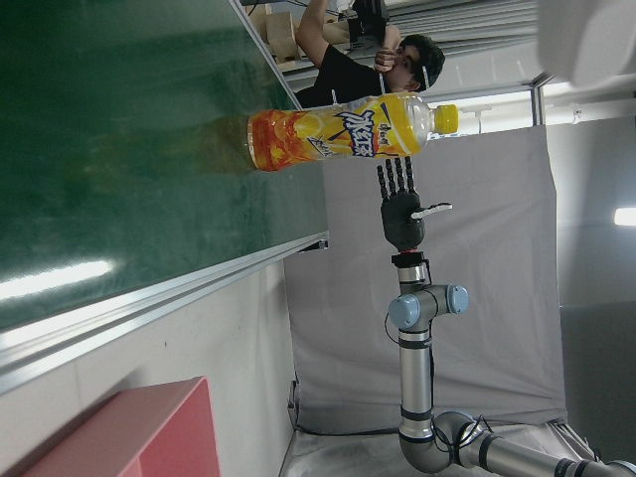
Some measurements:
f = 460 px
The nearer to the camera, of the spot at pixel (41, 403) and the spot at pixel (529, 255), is the spot at pixel (41, 403).
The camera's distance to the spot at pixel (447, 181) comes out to 1.5 m.
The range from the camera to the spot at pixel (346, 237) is 1.6 m.
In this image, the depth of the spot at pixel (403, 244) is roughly 1.2 m.
